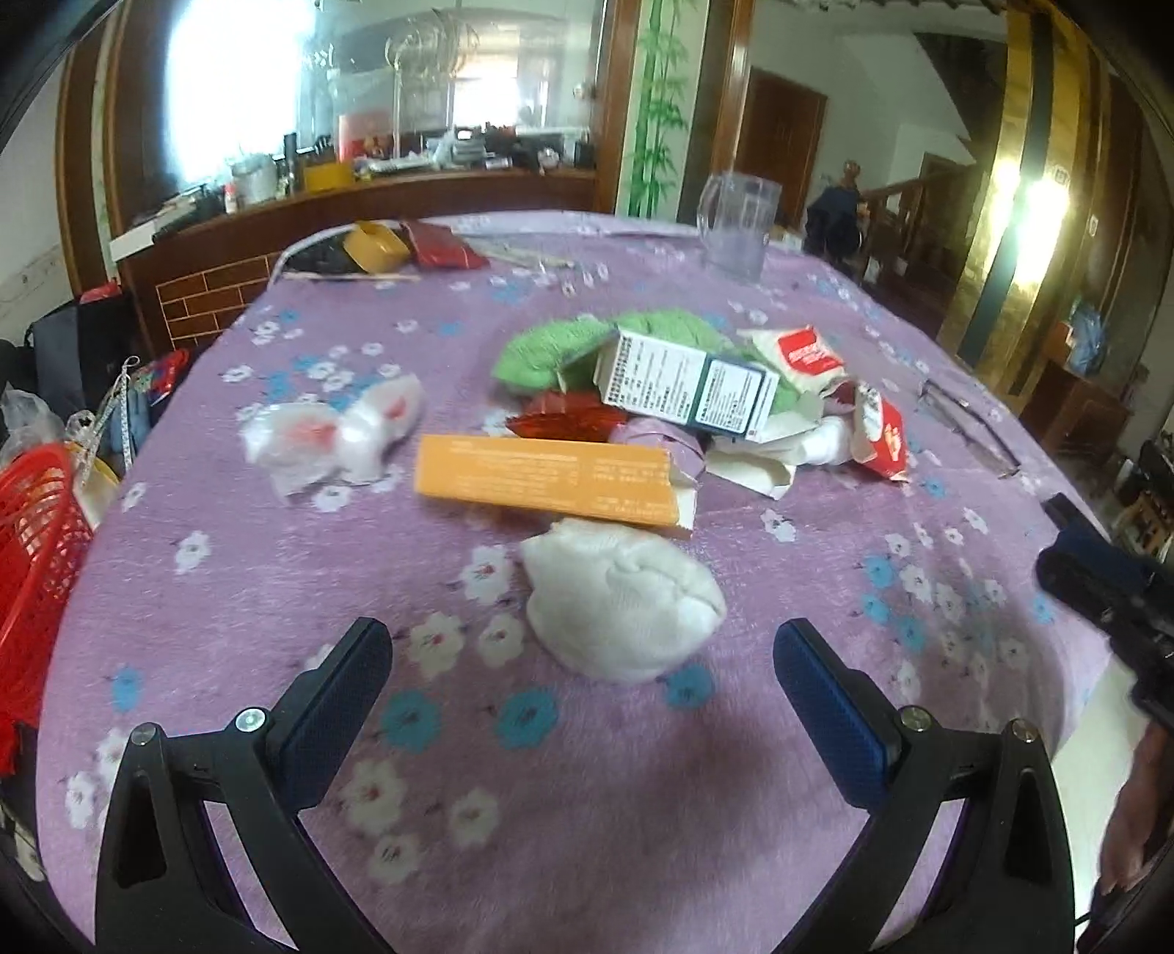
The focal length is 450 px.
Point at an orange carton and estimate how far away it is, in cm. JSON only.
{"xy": [547, 481], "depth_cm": 15.2}
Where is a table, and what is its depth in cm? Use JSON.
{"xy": [221, 661], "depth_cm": 13.1}
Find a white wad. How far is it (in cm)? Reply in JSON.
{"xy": [624, 606], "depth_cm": 13.0}
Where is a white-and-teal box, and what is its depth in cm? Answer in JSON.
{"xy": [690, 386], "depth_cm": 19.3}
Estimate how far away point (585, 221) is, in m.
0.653
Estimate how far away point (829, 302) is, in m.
0.538
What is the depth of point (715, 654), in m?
0.165
